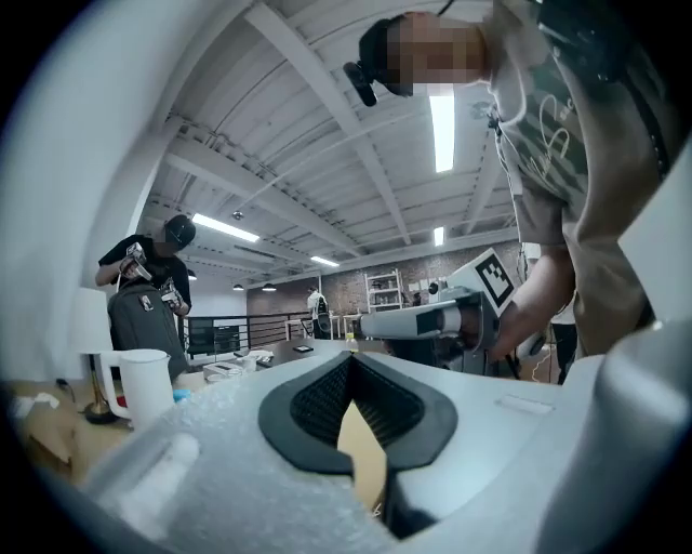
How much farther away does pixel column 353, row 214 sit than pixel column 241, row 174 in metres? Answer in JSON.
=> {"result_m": 1.69}
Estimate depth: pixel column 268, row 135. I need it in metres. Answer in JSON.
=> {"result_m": 1.48}
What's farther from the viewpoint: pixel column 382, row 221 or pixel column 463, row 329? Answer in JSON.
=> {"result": "pixel column 382, row 221"}
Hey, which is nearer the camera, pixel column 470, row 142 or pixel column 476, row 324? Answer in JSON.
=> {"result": "pixel column 476, row 324"}
